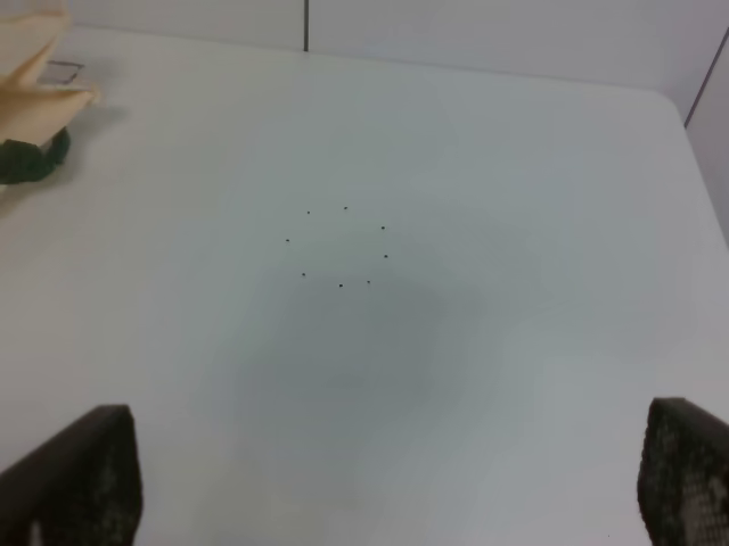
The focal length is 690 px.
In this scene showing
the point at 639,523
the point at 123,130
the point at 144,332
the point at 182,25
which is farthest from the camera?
the point at 182,25

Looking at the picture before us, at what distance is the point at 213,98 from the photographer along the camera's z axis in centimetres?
67.3

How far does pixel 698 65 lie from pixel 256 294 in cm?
53.5

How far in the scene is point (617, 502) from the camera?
408mm

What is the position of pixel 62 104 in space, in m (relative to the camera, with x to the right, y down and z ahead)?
(-0.254, -0.142, 0.585)

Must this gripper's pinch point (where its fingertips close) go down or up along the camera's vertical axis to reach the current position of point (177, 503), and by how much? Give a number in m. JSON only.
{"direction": "down", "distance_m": 0.098}

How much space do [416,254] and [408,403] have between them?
5.42 inches

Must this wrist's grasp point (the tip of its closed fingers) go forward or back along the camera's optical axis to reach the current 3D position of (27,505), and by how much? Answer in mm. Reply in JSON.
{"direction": "back", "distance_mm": 35}

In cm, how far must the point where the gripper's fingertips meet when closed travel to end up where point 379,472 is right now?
30.3

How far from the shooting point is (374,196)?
1.924ft

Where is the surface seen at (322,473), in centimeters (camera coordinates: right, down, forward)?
(-2.6, 11.7, 40.8)

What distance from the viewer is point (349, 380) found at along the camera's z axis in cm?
45.4

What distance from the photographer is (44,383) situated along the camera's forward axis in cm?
43.8

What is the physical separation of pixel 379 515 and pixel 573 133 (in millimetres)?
433

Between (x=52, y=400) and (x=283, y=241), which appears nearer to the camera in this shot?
(x=52, y=400)

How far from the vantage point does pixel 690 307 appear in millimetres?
521

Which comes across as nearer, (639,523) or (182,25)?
(639,523)

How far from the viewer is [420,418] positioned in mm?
438

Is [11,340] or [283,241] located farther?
[283,241]

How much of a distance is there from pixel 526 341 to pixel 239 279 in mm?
211

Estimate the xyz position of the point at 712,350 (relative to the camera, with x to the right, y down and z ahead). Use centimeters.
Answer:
(24.3, 5.4, 49.4)

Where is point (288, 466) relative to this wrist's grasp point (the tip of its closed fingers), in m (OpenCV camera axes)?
(-0.048, 0.084, 0.289)

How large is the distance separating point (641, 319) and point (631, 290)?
2.8cm

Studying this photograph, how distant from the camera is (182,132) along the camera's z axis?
63.0 centimetres

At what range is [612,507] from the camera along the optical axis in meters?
0.41

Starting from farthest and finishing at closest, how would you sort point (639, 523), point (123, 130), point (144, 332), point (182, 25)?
point (182, 25), point (123, 130), point (144, 332), point (639, 523)

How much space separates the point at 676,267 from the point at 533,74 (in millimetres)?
298
